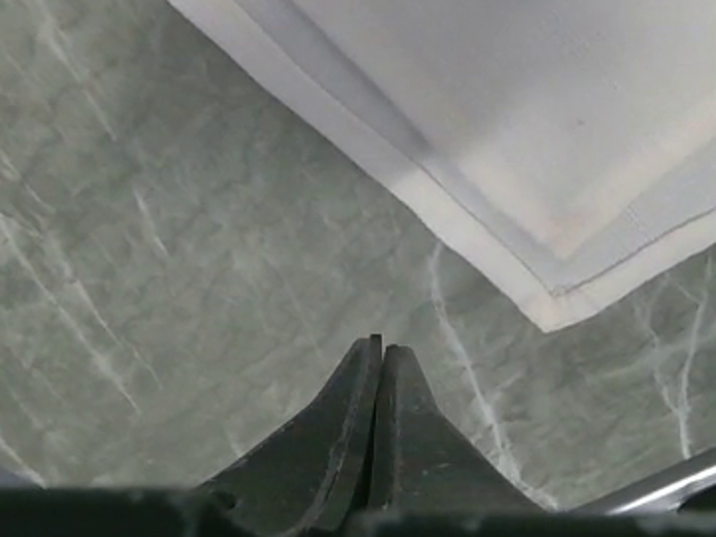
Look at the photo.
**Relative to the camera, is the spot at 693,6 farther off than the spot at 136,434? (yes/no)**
no

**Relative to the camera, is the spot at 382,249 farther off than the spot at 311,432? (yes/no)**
yes

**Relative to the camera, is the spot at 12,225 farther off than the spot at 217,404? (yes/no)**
no

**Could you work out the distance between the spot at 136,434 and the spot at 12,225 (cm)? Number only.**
8.1

